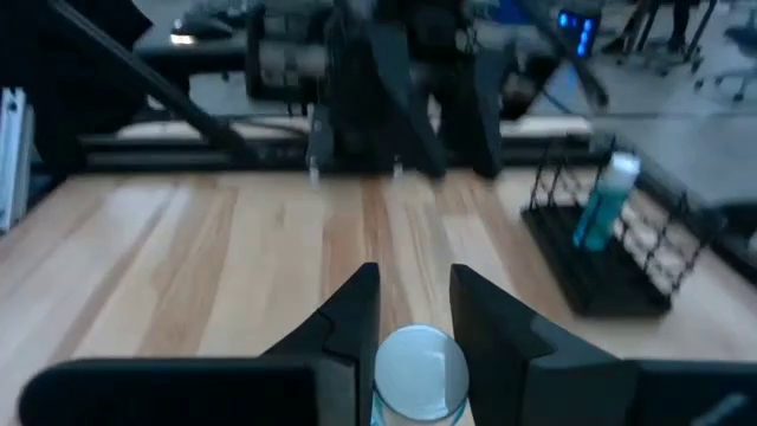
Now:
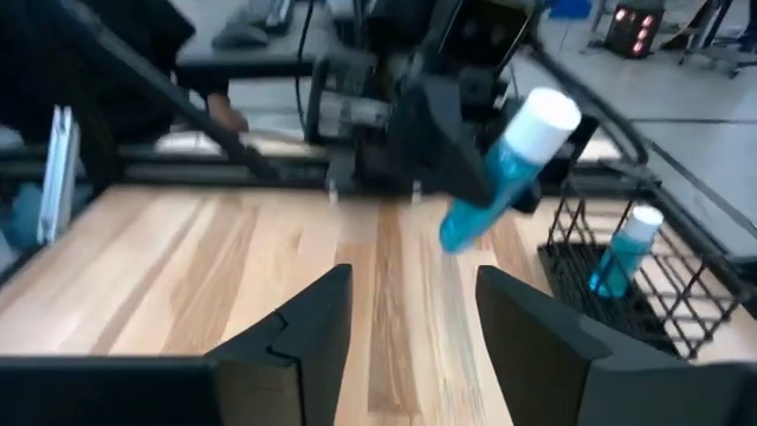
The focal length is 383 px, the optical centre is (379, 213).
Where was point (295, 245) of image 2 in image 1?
[279, 223]
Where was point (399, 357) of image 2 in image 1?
[399, 319]
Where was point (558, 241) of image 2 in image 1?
[541, 203]
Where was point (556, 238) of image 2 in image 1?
[538, 199]
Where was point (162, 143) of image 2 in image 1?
[126, 130]
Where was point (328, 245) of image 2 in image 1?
[313, 221]
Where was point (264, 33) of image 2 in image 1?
[226, 24]
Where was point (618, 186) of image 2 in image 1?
[587, 155]
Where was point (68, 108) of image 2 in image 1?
[19, 88]
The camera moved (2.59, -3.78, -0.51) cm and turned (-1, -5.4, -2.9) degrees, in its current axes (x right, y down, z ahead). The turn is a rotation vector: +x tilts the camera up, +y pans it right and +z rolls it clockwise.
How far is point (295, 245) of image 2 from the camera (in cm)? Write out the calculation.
Match in image 1: (279, 223)
Lens distortion: small
With the camera's turn undone = (279, 223) rotated by (1, 5.4, 2.9) degrees = (317, 212)
Parallax in y = 212 - 245 = -33 px
Pixels from centre = 212 - 213 = -1 px
Depth = (focal length * move down - pixels from centre * move ahead) / parallax = (383 * (-3.78) - (-1) * (-0.51)) / (-33) = (-1447.74 - 0.51) / (-33) = -1448.25 / (-33) = 43.9 cm
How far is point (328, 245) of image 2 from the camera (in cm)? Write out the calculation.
Match in image 1: (313, 221)
Lens distortion: small
With the camera's turn undone = (313, 221) rotated by (1, 5.4, 2.9) degrees = (350, 212)
Parallax in y = 212 - 245 = -33 px
Pixels from centre = 212 - 213 = -1 px
Depth = (focal length * move down - pixels from centre * move ahead) / parallax = (383 * (-3.78) - (-1) * (-0.51)) / (-33) = (-1447.74 - 0.51) / (-33) = -1448.25 / (-33) = 43.9 cm
